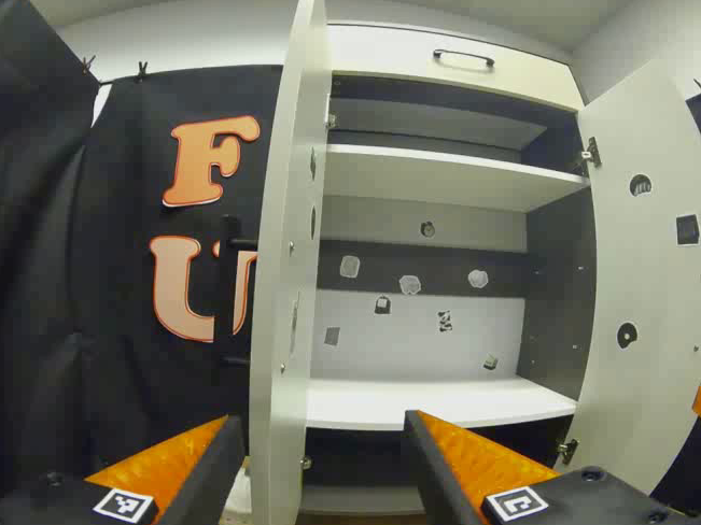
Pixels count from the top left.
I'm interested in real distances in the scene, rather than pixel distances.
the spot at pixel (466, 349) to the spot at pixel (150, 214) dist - 101.7 centimeters
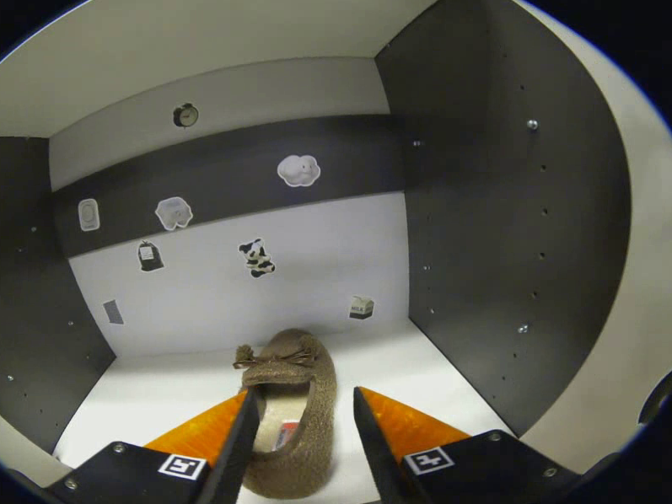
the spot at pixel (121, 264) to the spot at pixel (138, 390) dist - 21.0 centimeters
